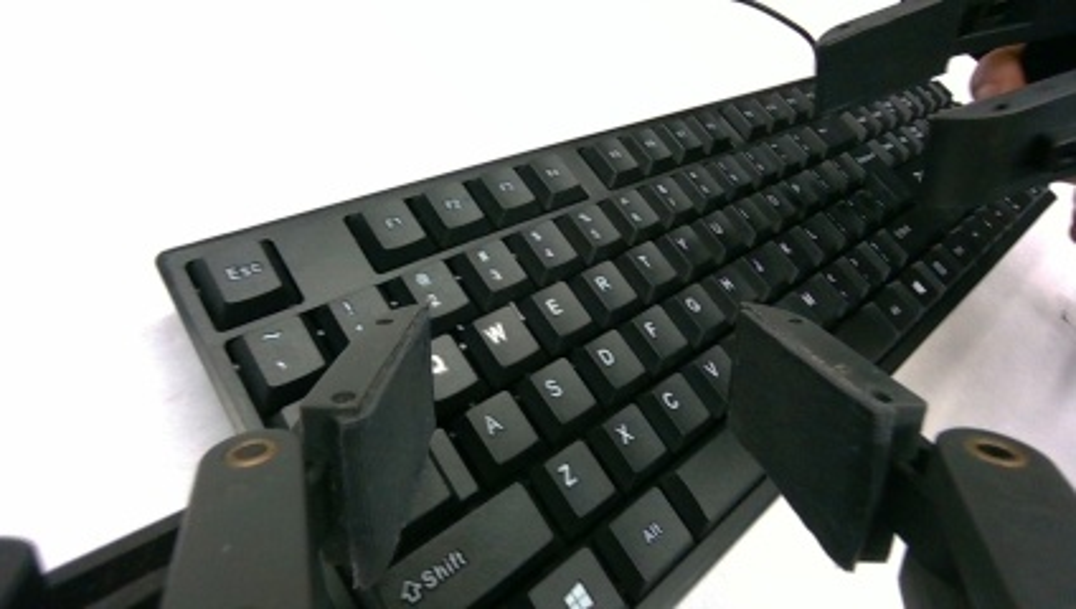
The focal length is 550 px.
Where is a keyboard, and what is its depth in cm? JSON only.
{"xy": [584, 249], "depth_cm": 16.5}
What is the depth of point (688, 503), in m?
0.14
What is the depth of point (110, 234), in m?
0.14
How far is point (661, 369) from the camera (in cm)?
15.3
